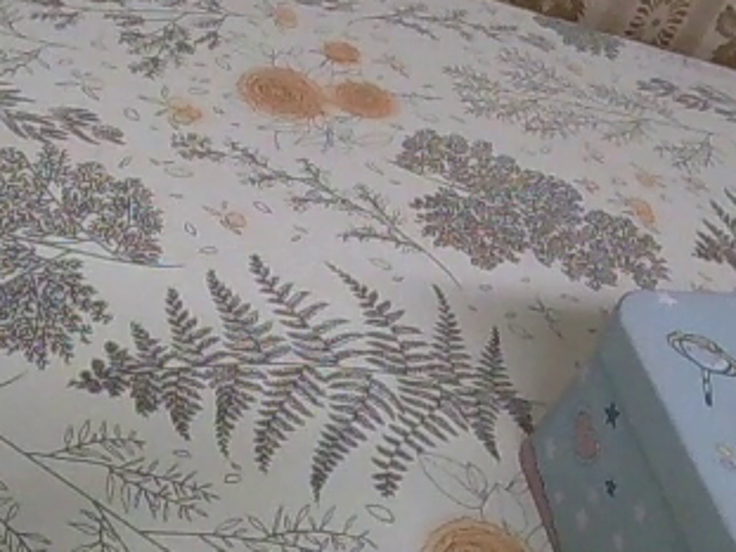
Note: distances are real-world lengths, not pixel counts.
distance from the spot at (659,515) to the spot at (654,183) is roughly 255 mm
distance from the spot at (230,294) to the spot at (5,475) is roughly 103 mm
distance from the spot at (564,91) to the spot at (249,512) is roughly 323 mm
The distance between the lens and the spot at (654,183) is 469 mm.
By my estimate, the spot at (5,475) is 256 mm from the camera.
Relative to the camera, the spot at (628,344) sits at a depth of 261 mm.
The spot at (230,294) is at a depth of 329 mm.
